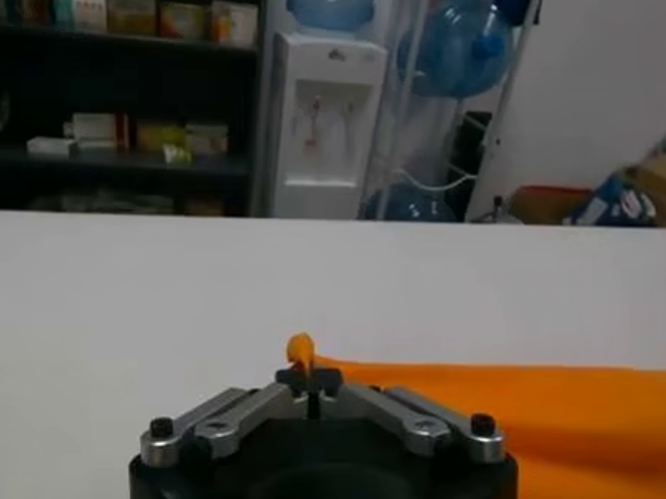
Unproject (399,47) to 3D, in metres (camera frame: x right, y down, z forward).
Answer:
(0.220, -0.685, 1.691)

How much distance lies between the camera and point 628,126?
2.181m

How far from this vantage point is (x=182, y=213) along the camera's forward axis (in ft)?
5.946

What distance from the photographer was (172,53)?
5.321 ft

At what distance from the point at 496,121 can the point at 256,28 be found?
0.834 meters

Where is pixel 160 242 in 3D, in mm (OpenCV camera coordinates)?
(-174, -7, 471)

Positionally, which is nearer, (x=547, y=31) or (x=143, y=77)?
(x=143, y=77)

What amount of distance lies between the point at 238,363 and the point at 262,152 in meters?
1.391

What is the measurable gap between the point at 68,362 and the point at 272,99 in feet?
4.411

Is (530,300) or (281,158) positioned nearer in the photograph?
(530,300)

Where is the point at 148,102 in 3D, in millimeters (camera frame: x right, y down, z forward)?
(-661, -524, 1678)

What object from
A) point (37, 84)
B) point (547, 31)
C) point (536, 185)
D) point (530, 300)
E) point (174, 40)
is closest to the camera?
point (530, 300)

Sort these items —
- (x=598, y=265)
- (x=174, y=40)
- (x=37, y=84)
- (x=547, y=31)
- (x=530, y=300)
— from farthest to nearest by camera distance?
(x=547, y=31), (x=37, y=84), (x=174, y=40), (x=598, y=265), (x=530, y=300)

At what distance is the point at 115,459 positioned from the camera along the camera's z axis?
0.259m

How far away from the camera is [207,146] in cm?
168.0

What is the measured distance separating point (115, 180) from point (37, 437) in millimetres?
1662

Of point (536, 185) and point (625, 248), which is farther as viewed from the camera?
point (536, 185)

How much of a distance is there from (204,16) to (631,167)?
6.241ft

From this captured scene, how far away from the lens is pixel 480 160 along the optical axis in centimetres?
176.1

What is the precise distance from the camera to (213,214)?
1.831 m

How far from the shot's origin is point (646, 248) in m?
0.629

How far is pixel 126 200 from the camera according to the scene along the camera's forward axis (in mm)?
1739

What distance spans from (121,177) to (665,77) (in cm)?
219.7
